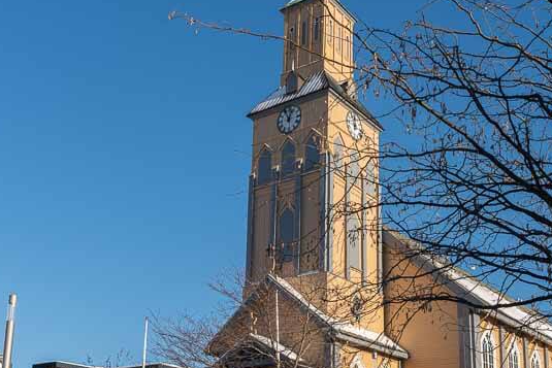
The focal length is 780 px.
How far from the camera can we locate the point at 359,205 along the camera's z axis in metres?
7.55

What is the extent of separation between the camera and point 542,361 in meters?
42.1

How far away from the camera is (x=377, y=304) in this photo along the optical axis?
8285mm

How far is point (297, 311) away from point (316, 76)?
12.7 metres

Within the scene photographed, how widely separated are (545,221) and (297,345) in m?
24.8

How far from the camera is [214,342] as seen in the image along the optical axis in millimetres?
33447

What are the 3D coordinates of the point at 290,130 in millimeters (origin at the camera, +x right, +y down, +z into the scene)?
(754, -2698, 39574)

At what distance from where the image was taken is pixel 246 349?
30.7 metres

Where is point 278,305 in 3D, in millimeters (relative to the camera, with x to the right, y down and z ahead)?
(102, 4834, 31196)

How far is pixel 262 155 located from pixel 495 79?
33.3 m

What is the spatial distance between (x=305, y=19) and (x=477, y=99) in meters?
35.8

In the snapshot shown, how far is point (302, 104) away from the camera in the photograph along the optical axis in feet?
129

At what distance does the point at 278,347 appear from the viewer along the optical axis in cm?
2759

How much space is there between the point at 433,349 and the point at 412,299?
28079 mm

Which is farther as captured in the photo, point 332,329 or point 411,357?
point 411,357

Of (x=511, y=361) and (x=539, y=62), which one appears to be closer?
(x=539, y=62)

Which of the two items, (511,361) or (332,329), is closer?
(332,329)

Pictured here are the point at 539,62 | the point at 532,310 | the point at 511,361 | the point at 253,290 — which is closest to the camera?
the point at 539,62

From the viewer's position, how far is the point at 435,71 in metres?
6.82

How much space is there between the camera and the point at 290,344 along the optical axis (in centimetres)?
3130

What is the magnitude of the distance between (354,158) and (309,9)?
3391 cm

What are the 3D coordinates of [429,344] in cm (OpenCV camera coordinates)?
(686, 718, 3453)

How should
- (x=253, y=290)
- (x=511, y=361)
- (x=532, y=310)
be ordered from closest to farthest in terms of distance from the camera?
(x=532, y=310), (x=253, y=290), (x=511, y=361)
